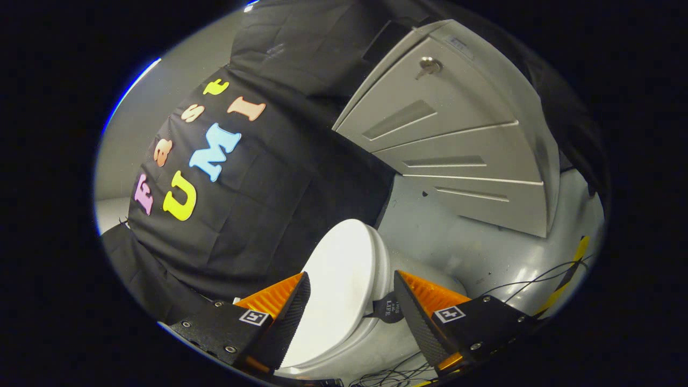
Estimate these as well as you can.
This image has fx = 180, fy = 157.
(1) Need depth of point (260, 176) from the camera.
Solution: 951 millimetres
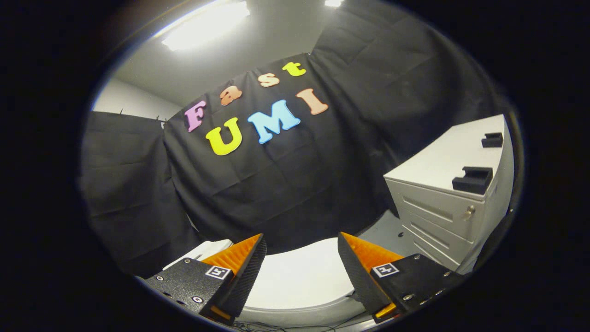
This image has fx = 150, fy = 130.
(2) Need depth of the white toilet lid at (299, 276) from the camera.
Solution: 390 millimetres
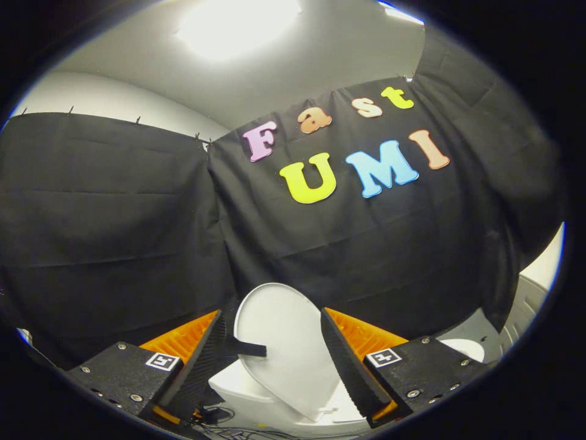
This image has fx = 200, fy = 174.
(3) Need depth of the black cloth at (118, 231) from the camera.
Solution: 645 millimetres
